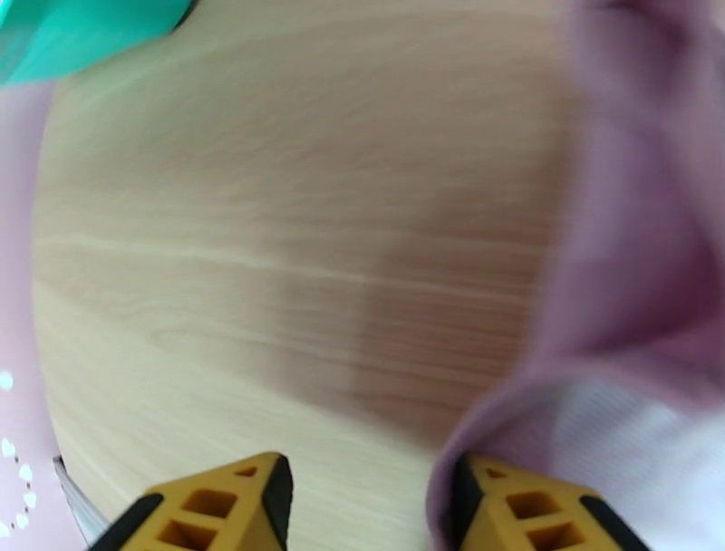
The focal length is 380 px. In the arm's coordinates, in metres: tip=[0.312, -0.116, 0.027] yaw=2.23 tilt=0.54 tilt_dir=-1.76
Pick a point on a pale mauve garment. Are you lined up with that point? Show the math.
Pale mauve garment: pixel (634, 272)
Going straight down, the gripper lands at: (401, 433)
Offset right in the image ≈ 0.065 m
Offset up in the image ≈ 0.052 m
Image right, in the arm's axes = (cos(yaw), sin(yaw)) = (cos(2.23), sin(2.23)) = (-0.612, 0.790)
Image up, in the arm's axes = (-sin(yaw), cos(yaw)) = (-0.790, -0.612)
Move = offset right × image right + offset up × image up = 0.065 × (-0.612, 0.790) + 0.052 × (-0.790, -0.612) = (-0.081, 0.020) m
Target = tip + move = (0.312, -0.116) + (-0.081, 0.020) = (0.231, -0.096) m
Distance to move = √((-0.081)² + 0.020²) = 0.083 m
Lined up (within 0.02 m)? 0.083 ≥ 0.02, so no
